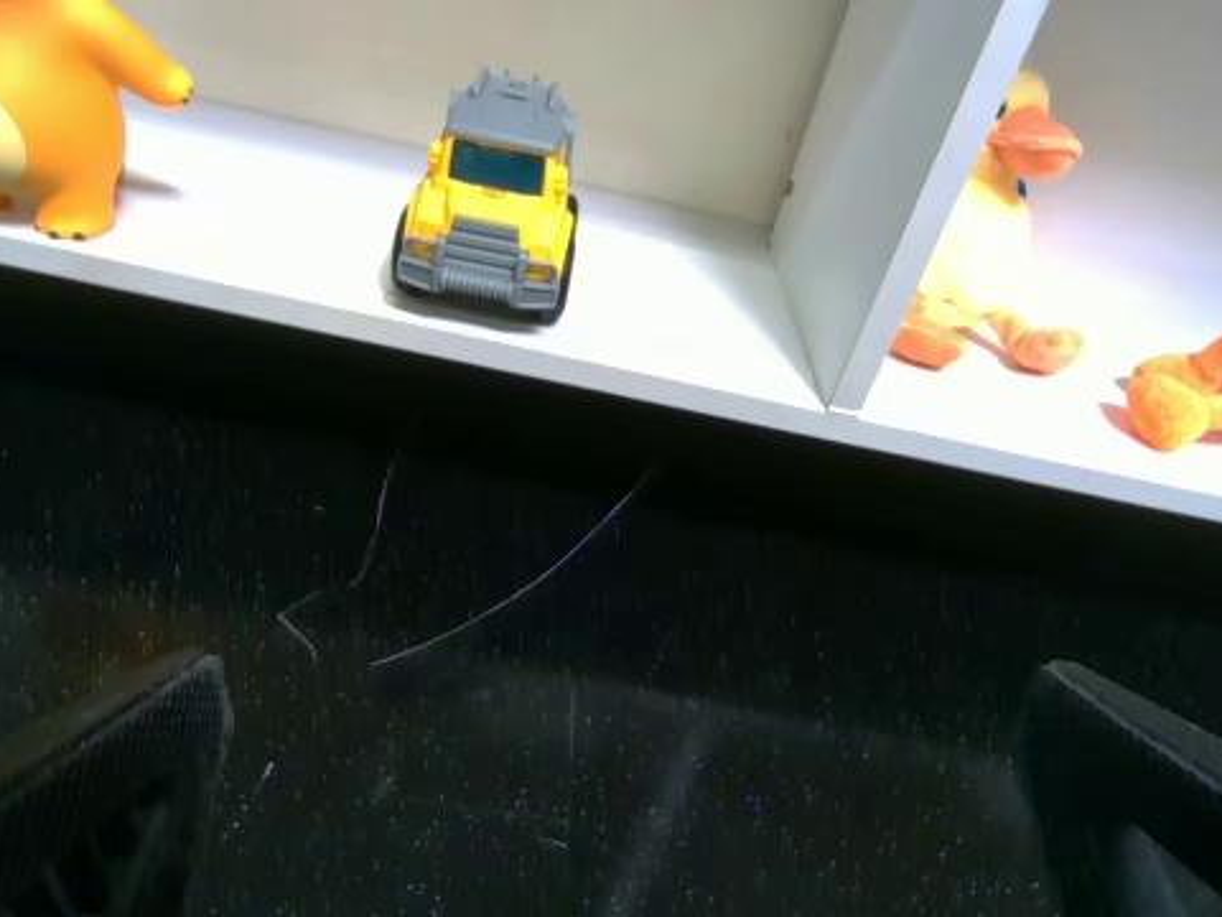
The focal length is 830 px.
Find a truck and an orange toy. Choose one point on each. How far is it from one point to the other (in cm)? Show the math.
Truck: at (484, 233), depth ≈ 27.4 cm
Orange toy: at (11, 67), depth ≈ 25.0 cm
Gap in the image plane ≈ 14.9 cm
Depth gap = 27.4 - 25.0 = 2.4 cm
Straight-line distance = √(gap in the image plane² + depth gap²) = √(14.9² + 2.4²) = 15.1 cm
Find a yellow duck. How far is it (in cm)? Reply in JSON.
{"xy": [978, 276], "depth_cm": 34.9}
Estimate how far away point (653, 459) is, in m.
0.411
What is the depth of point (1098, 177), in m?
0.391
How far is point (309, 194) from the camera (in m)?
0.364
